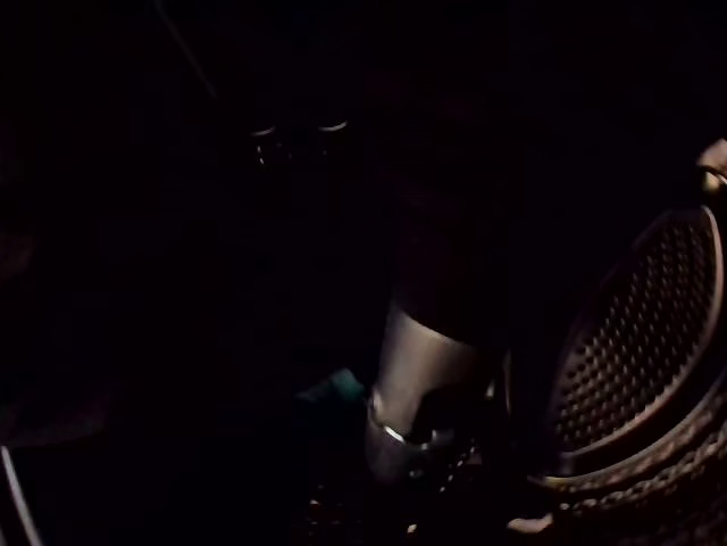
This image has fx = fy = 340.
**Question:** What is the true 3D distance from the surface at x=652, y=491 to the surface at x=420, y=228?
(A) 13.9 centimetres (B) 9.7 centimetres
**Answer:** B

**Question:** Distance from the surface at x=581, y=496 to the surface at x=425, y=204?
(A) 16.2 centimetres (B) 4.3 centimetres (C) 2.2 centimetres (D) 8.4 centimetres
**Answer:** D

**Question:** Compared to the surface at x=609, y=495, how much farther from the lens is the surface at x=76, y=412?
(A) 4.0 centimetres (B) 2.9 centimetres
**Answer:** B

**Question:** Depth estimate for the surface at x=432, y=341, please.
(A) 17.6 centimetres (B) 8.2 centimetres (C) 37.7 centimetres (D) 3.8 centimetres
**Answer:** B

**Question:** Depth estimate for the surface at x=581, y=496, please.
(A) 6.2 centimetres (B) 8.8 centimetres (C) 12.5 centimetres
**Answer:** B

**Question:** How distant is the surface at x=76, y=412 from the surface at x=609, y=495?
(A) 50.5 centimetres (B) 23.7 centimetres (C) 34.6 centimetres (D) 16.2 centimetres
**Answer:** D

